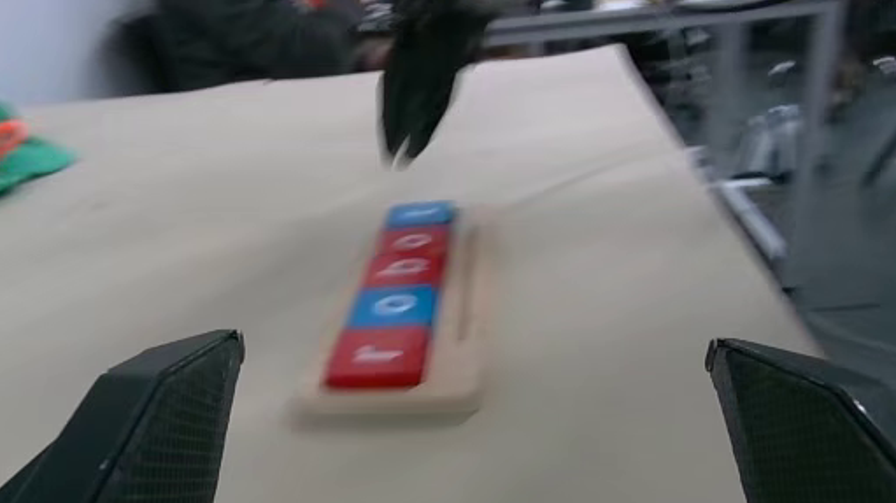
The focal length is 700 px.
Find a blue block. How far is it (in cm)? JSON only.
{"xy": [405, 304], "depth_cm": 25.5}
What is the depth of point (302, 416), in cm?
22.7
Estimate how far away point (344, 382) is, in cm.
21.9
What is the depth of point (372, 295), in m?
0.26
